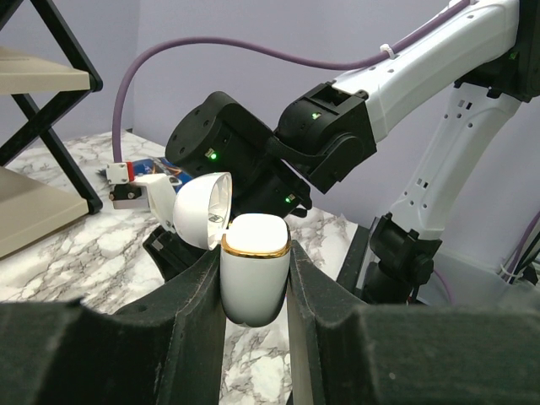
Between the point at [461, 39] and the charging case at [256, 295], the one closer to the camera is the charging case at [256, 295].
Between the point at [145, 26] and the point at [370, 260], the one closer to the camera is the point at [370, 260].
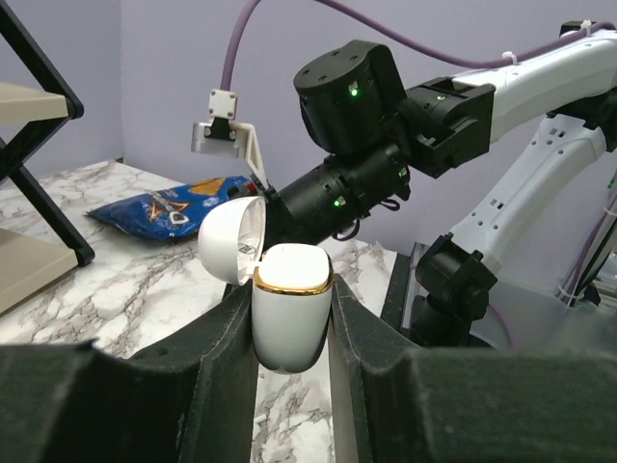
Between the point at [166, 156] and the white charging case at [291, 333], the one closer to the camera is the white charging case at [291, 333].
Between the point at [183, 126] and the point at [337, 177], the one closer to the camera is the point at [337, 177].
